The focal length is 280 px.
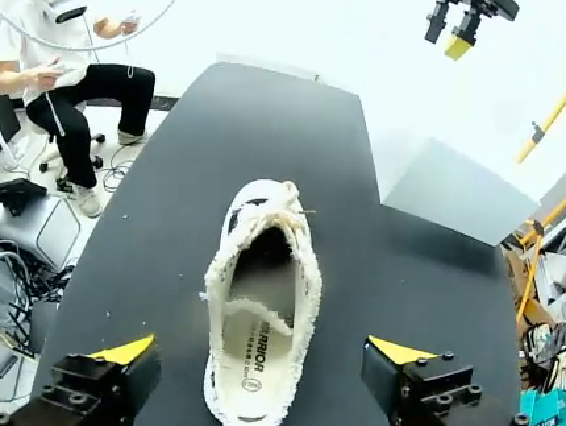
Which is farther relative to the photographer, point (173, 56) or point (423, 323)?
point (173, 56)

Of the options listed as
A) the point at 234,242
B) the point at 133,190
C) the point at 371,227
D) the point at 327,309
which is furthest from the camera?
the point at 371,227

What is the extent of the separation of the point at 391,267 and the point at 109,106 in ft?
6.541

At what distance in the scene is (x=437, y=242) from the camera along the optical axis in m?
0.396

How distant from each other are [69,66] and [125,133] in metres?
0.548

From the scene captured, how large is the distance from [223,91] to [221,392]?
0.523 meters

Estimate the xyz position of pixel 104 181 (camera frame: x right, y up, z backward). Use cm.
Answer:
(-88.5, 18.4, -118.0)

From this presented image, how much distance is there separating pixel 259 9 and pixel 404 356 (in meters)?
1.511

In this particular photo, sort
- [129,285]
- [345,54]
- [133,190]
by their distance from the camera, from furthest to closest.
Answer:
[345,54], [133,190], [129,285]

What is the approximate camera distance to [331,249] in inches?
13.32

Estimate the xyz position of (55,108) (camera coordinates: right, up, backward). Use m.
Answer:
(-0.908, 0.467, -0.794)

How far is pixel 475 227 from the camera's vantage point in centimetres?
40.3

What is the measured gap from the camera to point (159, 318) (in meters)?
0.239

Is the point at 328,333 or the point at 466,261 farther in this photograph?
the point at 466,261

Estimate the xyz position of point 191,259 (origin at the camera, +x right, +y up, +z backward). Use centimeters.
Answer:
(-10.0, -4.9, -28.8)

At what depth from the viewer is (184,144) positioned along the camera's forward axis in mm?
400

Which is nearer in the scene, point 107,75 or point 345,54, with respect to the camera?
point 107,75

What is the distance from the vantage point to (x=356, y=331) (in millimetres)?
279

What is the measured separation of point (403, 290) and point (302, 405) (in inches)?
7.62

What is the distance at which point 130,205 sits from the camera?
0.312 meters

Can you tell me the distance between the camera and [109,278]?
0.819 feet

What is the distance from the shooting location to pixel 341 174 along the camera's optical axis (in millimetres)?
430
